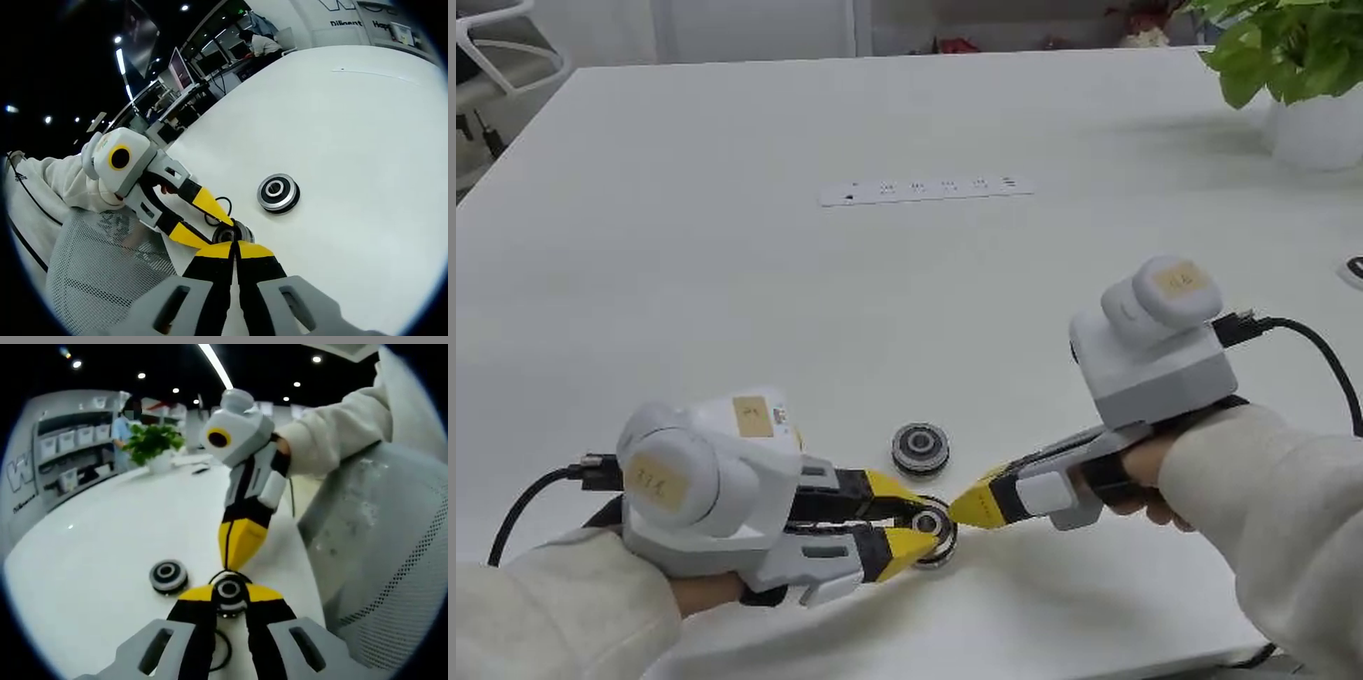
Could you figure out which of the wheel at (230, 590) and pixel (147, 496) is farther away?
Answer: pixel (147, 496)
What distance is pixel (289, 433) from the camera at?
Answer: 17.2 cm
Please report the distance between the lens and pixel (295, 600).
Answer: 12.3 cm
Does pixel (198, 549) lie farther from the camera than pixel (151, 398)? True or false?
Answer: false
